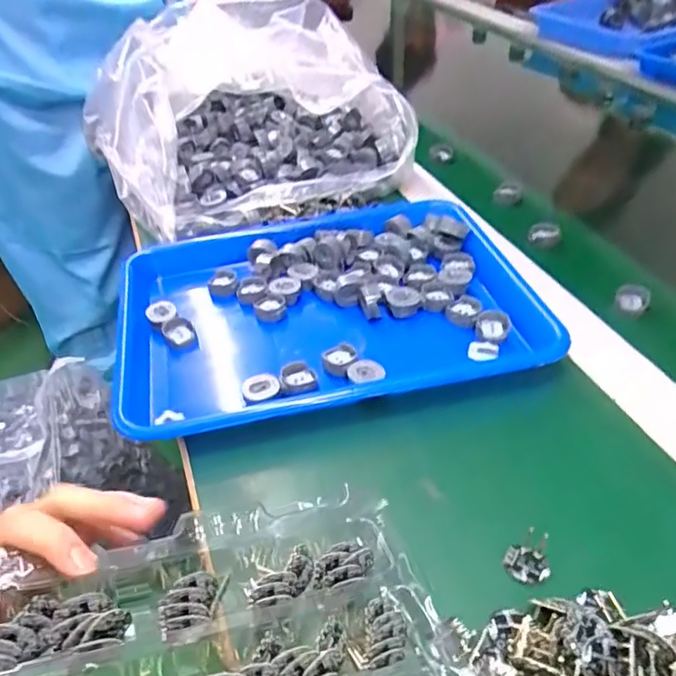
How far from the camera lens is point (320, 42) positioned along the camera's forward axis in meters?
0.74

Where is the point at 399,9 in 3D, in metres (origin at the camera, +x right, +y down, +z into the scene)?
(0.145, -0.793, 1.484)

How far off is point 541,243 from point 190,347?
0.35m

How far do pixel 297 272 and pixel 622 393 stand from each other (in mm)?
283

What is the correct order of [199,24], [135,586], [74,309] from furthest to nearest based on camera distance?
[74,309], [199,24], [135,586]

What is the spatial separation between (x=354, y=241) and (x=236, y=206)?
0.413ft

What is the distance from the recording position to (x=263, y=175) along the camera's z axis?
0.61 meters

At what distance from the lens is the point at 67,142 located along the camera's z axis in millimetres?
925

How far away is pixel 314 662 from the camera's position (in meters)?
0.24

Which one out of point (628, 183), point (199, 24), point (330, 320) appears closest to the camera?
point (330, 320)

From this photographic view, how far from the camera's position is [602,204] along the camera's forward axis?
1488 mm

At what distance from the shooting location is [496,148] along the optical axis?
1855mm

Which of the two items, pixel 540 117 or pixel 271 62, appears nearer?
pixel 271 62

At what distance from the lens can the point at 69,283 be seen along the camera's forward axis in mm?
1133

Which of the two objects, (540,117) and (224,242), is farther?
(540,117)

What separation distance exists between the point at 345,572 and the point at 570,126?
1775 mm

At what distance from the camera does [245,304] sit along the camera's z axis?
505 millimetres

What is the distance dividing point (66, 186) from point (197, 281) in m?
0.58

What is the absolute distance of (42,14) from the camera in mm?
805

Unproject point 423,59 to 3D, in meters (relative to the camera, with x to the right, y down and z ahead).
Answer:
(0.333, -1.090, 2.391)

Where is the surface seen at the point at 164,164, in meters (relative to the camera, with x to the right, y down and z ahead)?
(-0.184, -0.179, 0.605)

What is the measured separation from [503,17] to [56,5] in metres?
0.81

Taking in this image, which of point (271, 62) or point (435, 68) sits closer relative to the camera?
point (271, 62)
